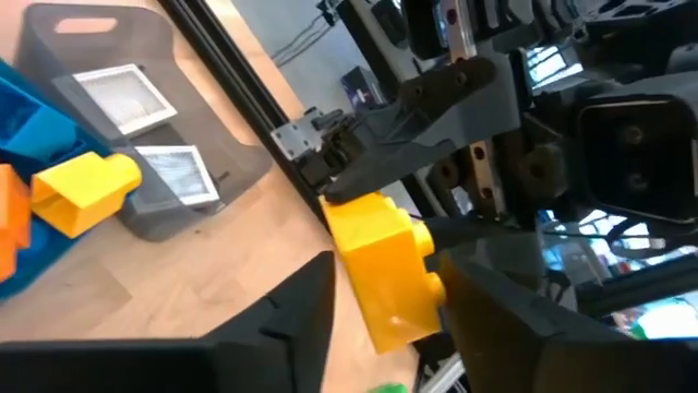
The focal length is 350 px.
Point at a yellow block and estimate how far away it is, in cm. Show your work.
Position in the image: (81, 189)
Endpoints: (73, 158), (99, 222)
Size in the image = sqrt((99 - 73)**2 + (222 - 158)**2) = 69 px
Real size ~ 4.2 cm
Depth = focal length * real size / size in the image = 350 * 4.2 / 69 = 21.3 cm
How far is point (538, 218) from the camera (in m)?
0.17
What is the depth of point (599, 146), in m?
0.15
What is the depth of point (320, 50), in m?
3.24
